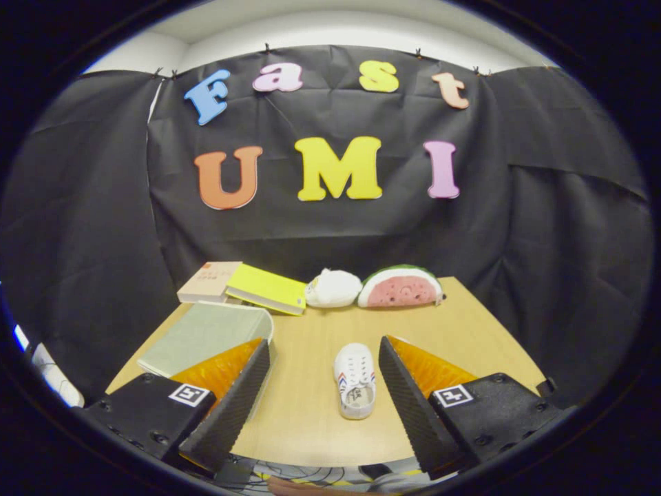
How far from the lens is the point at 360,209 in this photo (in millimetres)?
885

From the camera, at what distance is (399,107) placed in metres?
0.76

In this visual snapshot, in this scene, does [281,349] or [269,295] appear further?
[269,295]

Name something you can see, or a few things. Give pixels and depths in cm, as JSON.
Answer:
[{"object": "watermelon plush", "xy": [401, 287], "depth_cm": 66.8}, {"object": "white plush", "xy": [334, 288], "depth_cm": 68.2}]

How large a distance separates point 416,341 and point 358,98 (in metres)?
1.06

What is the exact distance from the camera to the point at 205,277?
2.105 feet

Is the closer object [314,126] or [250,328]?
[250,328]

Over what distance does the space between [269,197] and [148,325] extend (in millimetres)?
930

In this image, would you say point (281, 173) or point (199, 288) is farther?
point (281, 173)

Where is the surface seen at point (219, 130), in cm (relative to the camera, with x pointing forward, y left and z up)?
(76.1, 49.1, 60.5)

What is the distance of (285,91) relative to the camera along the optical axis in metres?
0.72

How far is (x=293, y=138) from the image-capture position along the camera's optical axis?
794 millimetres

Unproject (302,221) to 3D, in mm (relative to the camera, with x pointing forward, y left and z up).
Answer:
(889, 112, 123)

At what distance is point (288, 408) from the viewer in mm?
312

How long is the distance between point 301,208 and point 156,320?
96.1 cm

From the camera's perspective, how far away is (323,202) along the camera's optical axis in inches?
34.44

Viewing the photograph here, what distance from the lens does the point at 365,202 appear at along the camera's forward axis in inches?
34.66

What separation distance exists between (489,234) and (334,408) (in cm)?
111.0
